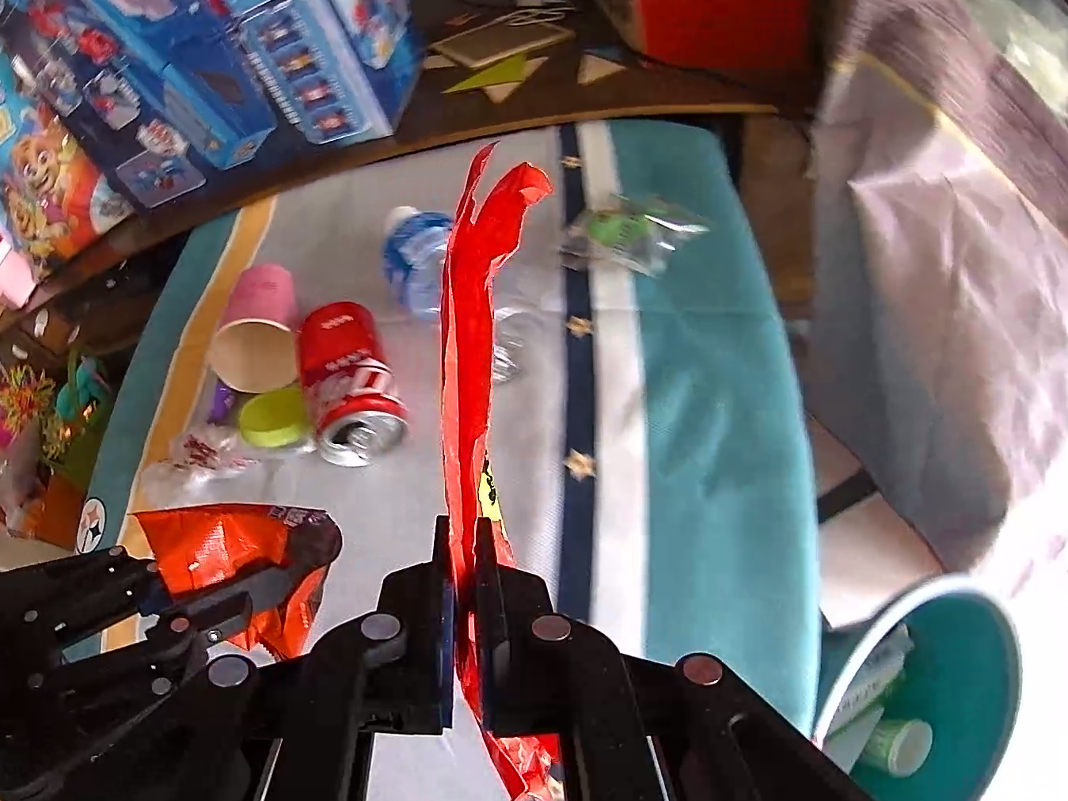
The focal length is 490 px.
Find which of the red bag seen at x=479, y=246 and the red cola can lies farther from the camera. -> red cola can
Wider than 80 mm? I mean the red cola can. Write 1 for yes and 0 for no. -> 0
I need the length of the red cola can. [mm] -> 104
From the red bag seen at x=479, y=246, how far is the red cola can seen at x=356, y=411 in mm? -> 159
